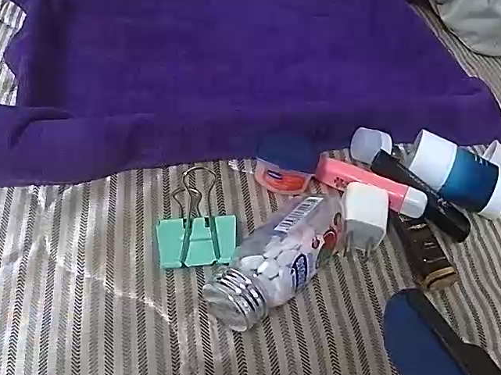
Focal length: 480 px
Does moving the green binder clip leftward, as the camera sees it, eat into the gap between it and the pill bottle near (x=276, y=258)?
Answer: no
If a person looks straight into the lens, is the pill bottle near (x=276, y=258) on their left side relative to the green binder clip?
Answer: yes
